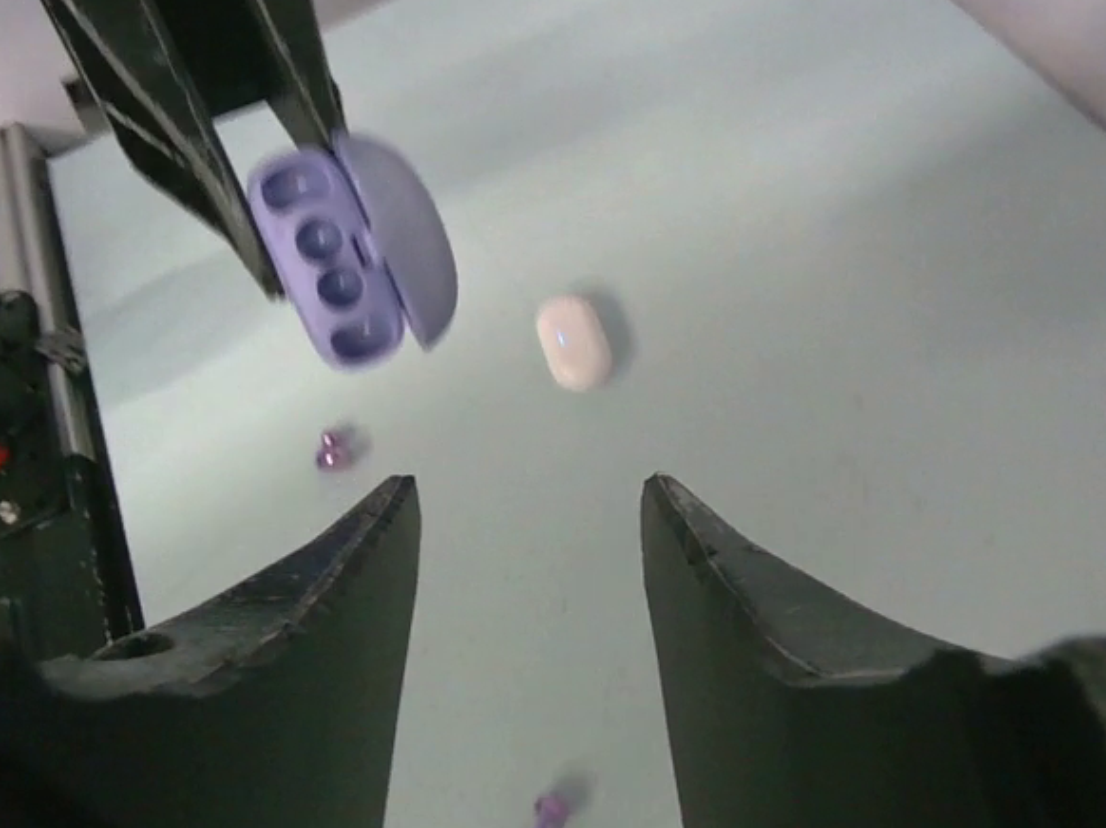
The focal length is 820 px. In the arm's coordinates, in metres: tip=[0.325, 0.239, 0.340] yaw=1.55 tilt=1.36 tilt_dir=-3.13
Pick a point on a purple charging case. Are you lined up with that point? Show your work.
Purple charging case: at (344, 207)
Spot straight below the gripper: (626, 704)
Offset right in the image ≈ -0.057 m
Offset up in the image ≈ 0.095 m
Image right, in the arm's axes = (cos(yaw), sin(yaw)) = (cos(1.55), sin(1.55)) = (0.021, 1.000)
Image up, in the arm's axes = (-sin(yaw), cos(yaw)) = (-1.000, 0.021)
Move = offset right * image right + offset up * image up = -0.057 * (0.021, 1.000) + 0.095 * (-1.000, 0.021) = (-0.096, -0.055) m
New position = tip + move = (0.325, 0.239) + (-0.096, -0.055) = (0.229, 0.184) m
Distance to move = sqrt((-0.096)^2 + (-0.055)^2) = 0.111 m
Lined up (within 0.02 m)? 0.111 >= 0.02, so no
